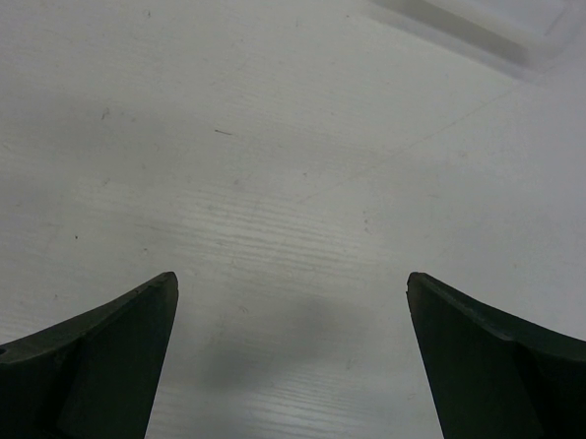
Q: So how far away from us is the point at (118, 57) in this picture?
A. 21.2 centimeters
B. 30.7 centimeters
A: A.
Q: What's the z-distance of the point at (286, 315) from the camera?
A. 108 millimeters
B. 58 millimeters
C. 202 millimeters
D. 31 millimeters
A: C.
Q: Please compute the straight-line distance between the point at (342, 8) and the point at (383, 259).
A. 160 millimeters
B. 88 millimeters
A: A.
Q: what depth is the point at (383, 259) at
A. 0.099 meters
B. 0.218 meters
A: B.
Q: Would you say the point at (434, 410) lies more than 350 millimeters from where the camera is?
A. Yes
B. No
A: B.
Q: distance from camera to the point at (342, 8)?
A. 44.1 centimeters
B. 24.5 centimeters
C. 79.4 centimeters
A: B.
